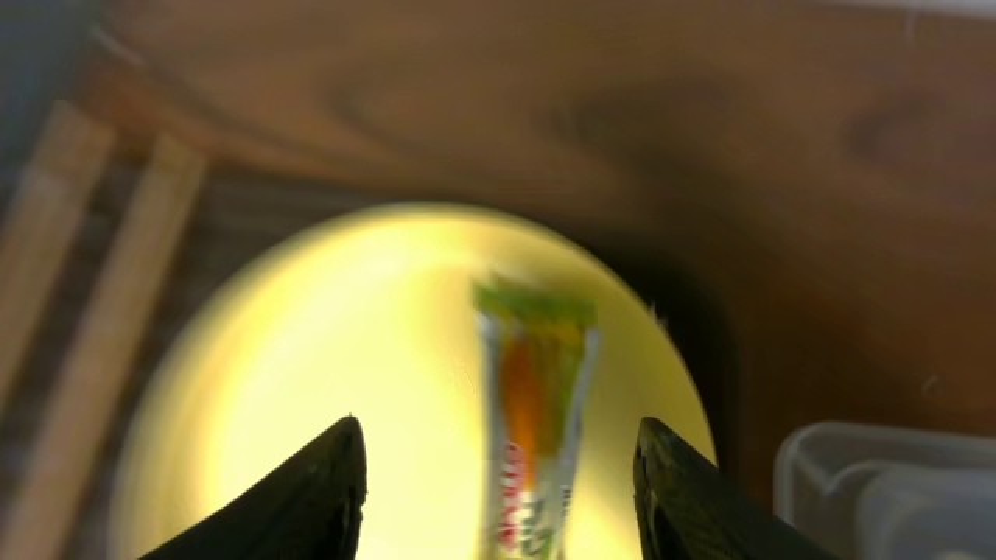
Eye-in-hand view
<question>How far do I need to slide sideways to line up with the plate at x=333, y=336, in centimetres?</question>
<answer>6.0 centimetres left</answer>
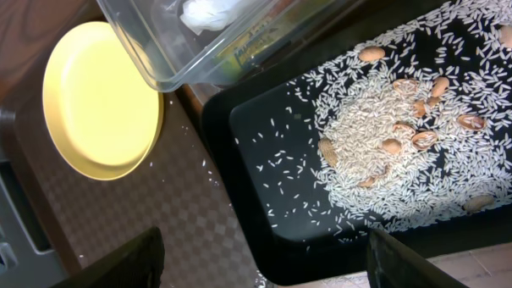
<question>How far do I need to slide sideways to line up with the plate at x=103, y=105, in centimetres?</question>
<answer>20.0 centimetres left</answer>
